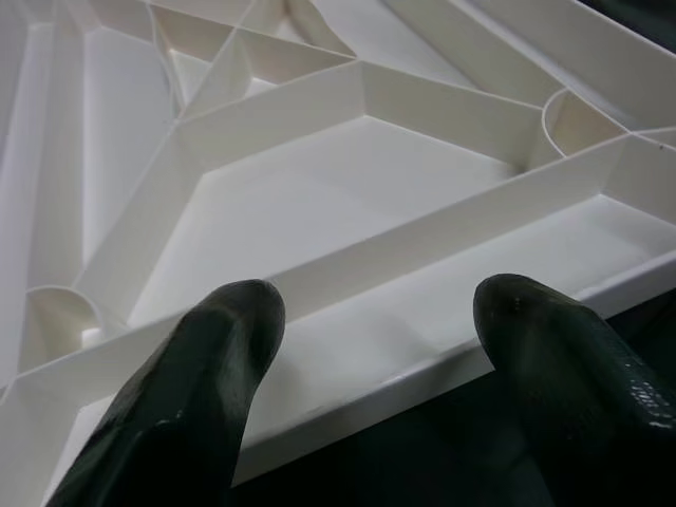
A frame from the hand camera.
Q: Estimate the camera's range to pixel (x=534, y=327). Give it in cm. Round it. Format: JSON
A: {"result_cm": 8}
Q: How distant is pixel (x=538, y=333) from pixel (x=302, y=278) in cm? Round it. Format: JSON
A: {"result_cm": 8}
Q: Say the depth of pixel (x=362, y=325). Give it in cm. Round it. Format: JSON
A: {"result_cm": 15}
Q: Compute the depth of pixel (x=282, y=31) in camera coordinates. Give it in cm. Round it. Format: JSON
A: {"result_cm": 28}
